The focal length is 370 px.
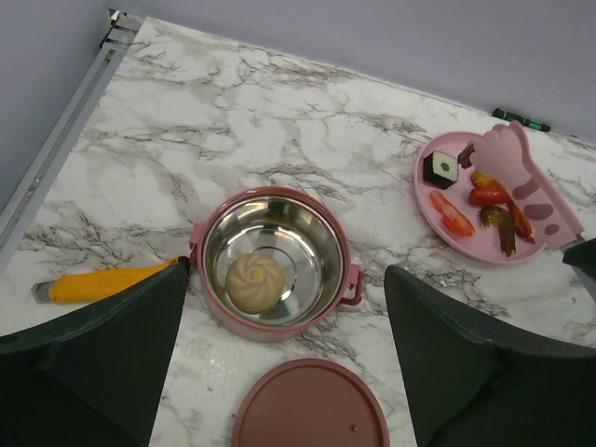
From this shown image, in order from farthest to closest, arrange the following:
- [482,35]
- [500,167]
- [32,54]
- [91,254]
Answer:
[482,35] > [32,54] > [91,254] > [500,167]

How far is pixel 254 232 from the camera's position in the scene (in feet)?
1.32

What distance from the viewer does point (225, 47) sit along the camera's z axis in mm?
531

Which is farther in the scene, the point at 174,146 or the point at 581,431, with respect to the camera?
the point at 174,146

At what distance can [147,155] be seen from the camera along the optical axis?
43.2 centimetres

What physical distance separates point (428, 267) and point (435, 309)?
0.37m

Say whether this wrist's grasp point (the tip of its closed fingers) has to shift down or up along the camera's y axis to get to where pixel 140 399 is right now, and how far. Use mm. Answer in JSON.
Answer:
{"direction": "down", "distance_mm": 32}

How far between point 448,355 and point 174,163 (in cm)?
40.9

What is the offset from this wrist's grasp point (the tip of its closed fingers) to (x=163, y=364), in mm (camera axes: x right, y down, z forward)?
(-41, 28, -24)

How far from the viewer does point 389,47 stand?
20.81 inches

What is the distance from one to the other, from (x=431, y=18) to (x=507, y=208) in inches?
10.92

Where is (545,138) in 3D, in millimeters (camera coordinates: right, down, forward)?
(400, -147, 591)

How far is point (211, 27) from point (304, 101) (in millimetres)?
187

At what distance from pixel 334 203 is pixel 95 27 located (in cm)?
41.9

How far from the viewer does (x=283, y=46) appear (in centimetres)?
55.1

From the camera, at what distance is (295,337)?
378 millimetres

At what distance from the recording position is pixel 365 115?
53.0 centimetres

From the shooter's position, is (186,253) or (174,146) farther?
(174,146)

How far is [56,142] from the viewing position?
1.420 feet

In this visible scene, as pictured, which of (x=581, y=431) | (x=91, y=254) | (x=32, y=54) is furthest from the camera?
(x=32, y=54)

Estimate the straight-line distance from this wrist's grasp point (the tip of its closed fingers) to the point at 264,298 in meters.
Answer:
0.21

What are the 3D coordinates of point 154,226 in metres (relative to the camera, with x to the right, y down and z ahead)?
(-0.160, -0.001, 0.397)

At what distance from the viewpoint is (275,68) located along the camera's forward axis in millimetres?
534

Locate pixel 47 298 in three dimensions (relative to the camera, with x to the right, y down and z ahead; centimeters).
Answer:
(-24.2, 6.7, 34.4)

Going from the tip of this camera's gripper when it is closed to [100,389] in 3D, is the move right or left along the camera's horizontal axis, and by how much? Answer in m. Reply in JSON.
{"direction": "left", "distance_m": 0.041}

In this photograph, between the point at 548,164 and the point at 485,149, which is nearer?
the point at 485,149

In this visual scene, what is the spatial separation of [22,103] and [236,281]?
0.32 meters
